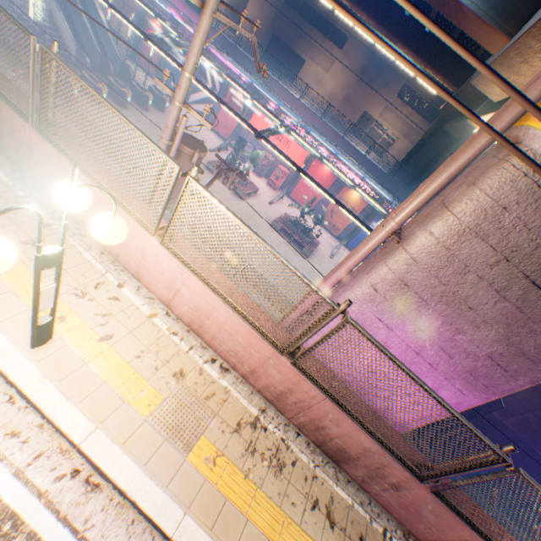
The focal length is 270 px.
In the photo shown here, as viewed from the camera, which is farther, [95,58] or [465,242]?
[95,58]

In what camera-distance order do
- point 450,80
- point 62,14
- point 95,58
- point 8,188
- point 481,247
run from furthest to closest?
point 95,58 → point 62,14 → point 450,80 → point 8,188 → point 481,247

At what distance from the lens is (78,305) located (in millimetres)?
3811

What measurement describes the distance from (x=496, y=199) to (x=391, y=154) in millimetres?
42269

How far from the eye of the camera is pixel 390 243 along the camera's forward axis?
505 centimetres

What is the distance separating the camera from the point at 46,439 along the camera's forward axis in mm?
2934

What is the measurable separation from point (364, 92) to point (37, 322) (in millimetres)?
46220

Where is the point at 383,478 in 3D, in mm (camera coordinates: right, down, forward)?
(1672, 3087, 4008)

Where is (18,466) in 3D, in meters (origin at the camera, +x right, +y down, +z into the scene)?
(-2.53, 1.96, 2.71)

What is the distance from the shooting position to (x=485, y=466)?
3.14m

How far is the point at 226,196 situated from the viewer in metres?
20.6

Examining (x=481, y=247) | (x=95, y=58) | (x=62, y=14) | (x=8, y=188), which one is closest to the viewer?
(x=481, y=247)

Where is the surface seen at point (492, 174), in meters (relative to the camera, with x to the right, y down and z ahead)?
(2.86, -1.23, 3.48)

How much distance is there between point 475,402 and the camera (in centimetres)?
475

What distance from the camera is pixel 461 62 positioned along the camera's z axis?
17.8 meters

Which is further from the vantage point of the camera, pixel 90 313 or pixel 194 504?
pixel 90 313

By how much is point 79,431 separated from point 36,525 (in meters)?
0.77

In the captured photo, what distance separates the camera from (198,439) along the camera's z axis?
3535mm

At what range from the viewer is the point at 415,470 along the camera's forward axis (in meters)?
3.64

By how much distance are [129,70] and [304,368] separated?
29997 millimetres

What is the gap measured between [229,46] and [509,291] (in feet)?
95.6

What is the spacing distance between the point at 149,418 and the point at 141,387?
402mm

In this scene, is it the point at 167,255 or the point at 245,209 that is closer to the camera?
the point at 167,255
